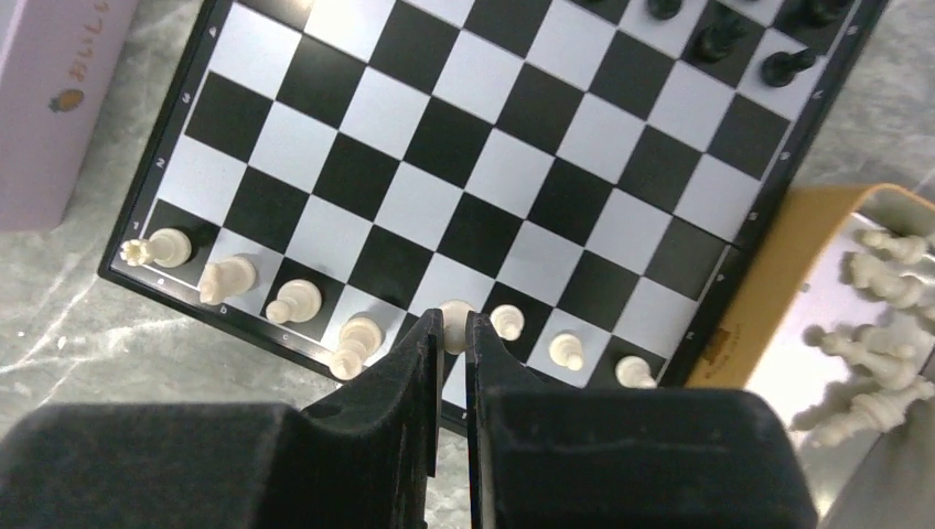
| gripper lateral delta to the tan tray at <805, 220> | Right 15.5 centimetres |
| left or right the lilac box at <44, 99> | Left |
